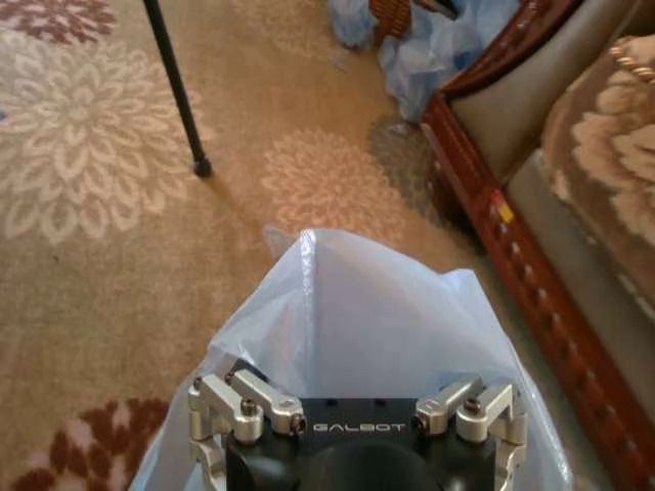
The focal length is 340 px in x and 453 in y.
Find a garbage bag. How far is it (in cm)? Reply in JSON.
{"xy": [353, 20], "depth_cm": 109.2}
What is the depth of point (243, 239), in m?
0.583
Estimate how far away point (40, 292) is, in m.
0.423
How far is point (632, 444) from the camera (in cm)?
47.6
